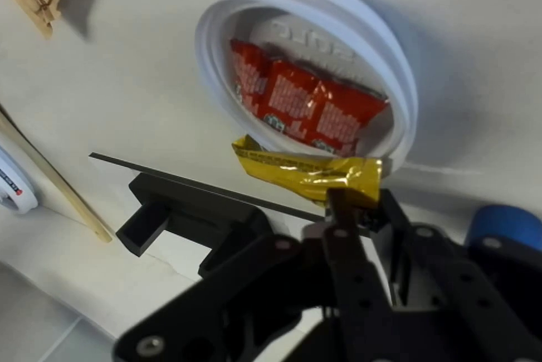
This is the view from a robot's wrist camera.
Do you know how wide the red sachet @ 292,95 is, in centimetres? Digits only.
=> 2.3
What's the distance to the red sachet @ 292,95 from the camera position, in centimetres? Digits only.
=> 16.4
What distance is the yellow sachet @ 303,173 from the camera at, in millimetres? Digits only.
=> 168
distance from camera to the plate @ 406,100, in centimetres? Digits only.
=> 14.2
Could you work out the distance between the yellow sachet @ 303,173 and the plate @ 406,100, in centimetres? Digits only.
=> 5.0
